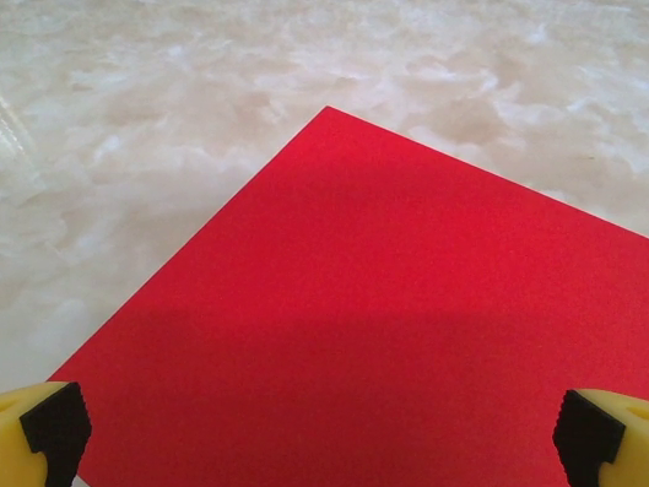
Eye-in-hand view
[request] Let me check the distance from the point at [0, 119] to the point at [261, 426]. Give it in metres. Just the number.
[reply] 0.214
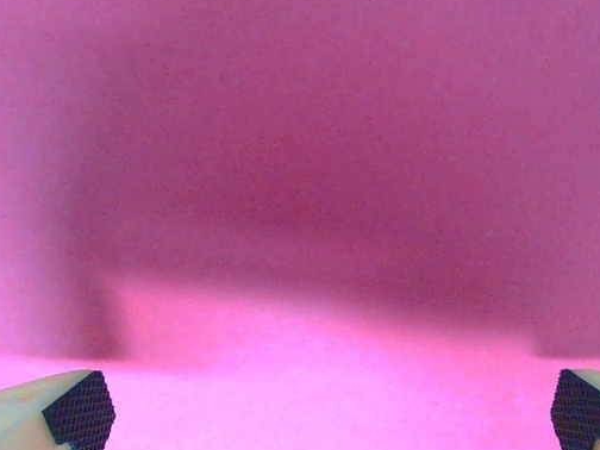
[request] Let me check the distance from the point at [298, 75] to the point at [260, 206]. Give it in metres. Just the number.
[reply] 0.026
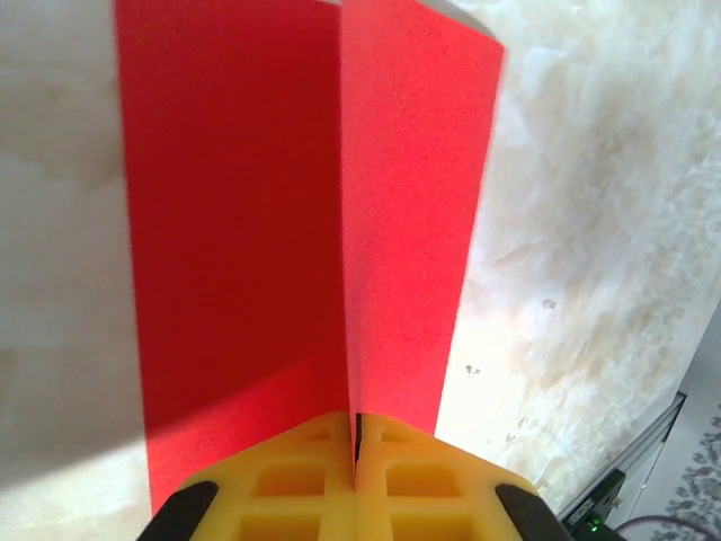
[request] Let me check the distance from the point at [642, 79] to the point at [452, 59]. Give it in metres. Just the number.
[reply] 0.119
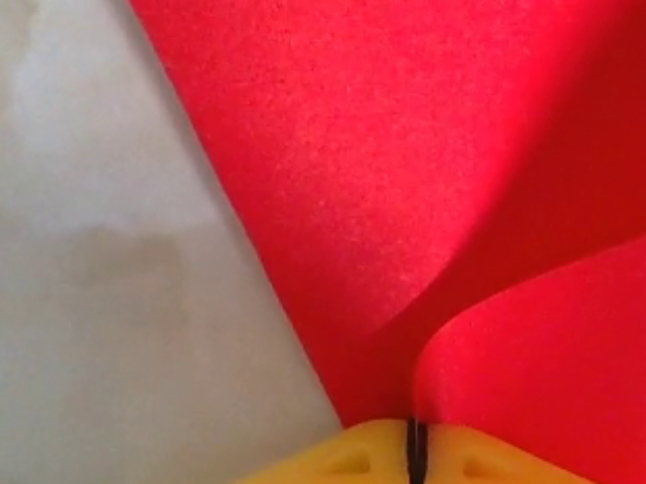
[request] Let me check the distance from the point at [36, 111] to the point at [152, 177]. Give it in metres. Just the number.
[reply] 0.012
